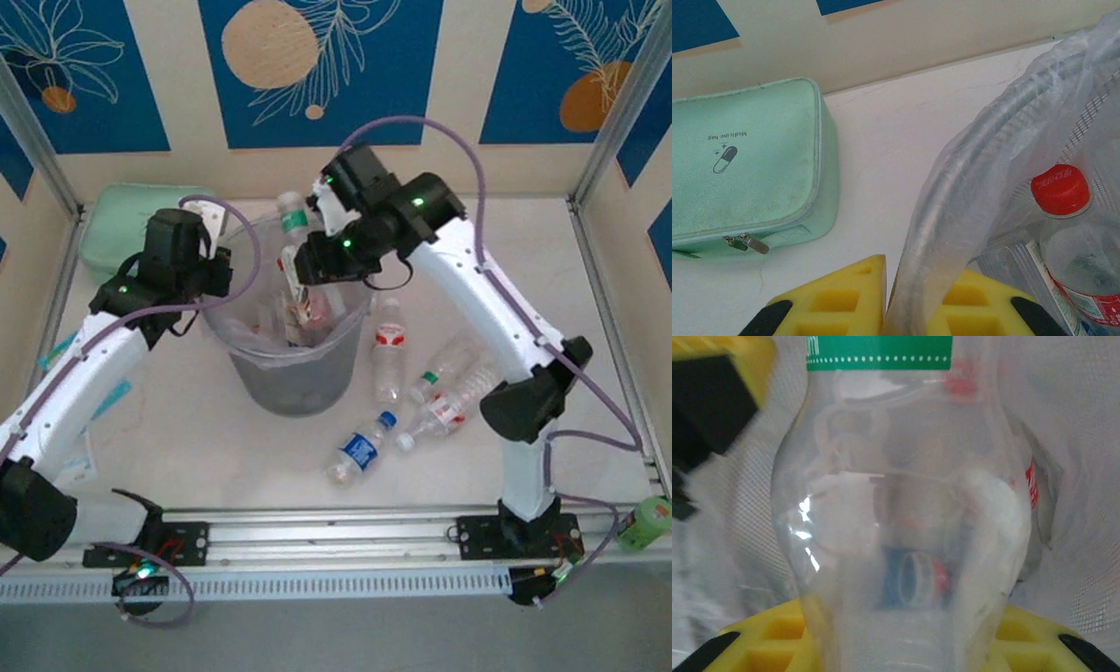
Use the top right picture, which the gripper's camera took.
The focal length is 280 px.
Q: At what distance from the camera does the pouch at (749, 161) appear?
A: around 34cm
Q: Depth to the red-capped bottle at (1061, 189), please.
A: around 17cm
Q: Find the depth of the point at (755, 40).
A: around 41cm
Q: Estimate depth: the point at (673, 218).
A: around 31cm
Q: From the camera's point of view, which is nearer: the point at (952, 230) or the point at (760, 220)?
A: the point at (952, 230)
